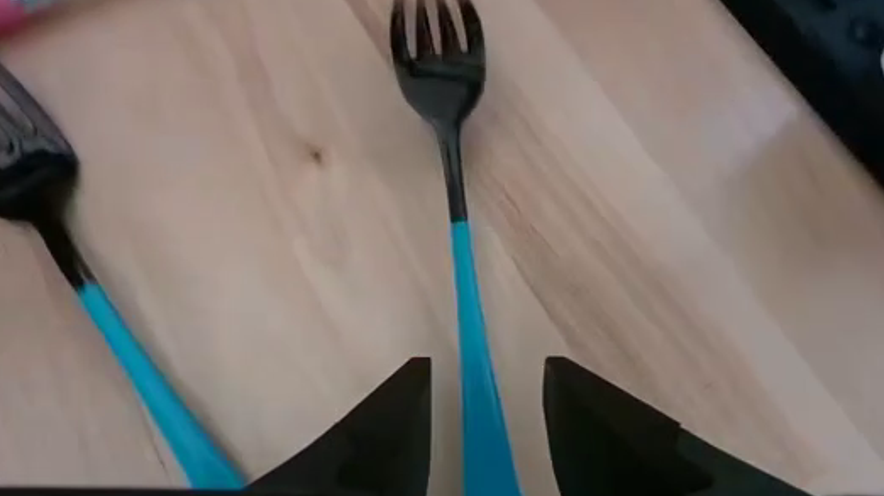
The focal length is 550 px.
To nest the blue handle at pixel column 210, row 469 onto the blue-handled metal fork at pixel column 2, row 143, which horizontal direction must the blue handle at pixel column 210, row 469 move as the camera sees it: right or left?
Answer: left
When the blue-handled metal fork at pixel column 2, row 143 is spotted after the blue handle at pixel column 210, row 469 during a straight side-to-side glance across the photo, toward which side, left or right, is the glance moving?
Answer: left
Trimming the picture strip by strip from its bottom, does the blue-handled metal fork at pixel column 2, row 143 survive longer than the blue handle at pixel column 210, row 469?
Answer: yes
